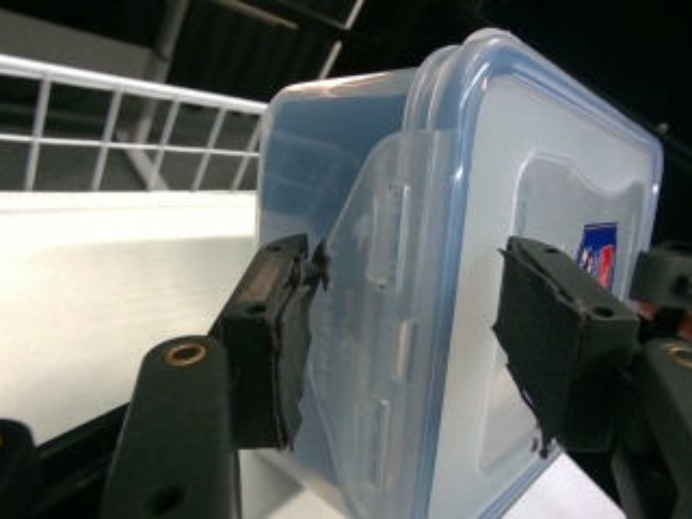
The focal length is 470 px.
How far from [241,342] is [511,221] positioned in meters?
0.081

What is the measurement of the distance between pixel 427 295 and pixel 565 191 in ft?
0.340

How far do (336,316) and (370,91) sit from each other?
0.055 metres

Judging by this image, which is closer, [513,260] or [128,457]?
[128,457]

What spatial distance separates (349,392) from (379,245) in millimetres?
41

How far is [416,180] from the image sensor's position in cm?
9.3

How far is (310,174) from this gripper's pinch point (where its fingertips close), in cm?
4.4

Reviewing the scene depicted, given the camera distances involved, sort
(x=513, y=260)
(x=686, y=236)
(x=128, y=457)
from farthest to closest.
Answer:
(x=686, y=236) → (x=513, y=260) → (x=128, y=457)

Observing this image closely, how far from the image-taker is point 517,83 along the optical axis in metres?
0.109

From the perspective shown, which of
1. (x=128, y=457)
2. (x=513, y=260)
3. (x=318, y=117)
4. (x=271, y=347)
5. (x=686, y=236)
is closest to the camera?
(x=128, y=457)

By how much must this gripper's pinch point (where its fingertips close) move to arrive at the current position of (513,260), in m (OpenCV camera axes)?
(0.021, -0.002, -0.014)

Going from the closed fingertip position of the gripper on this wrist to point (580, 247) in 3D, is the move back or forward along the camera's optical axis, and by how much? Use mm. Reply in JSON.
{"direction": "forward", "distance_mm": 80}

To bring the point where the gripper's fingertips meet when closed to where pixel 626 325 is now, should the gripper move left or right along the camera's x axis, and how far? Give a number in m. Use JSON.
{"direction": "right", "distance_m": 0.028}

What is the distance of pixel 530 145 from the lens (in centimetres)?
12.7

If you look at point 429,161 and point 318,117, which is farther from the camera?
point 318,117

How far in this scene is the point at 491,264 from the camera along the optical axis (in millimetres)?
112

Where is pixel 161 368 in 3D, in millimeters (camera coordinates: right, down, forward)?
(-26, 15, 66)

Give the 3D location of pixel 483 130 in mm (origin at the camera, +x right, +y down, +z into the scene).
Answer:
(29, -27, 97)

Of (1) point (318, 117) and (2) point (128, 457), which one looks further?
(1) point (318, 117)

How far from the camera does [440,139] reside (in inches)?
3.52

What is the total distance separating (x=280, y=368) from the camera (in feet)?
0.260

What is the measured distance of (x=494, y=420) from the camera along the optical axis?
140mm

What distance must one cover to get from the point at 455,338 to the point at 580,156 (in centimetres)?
11.5

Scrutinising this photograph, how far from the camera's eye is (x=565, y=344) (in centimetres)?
7.4

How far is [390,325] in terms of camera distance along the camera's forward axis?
99mm

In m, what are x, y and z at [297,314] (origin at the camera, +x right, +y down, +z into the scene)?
(-0.009, 0.010, 0.089)

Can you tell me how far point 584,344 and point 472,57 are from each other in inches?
2.30
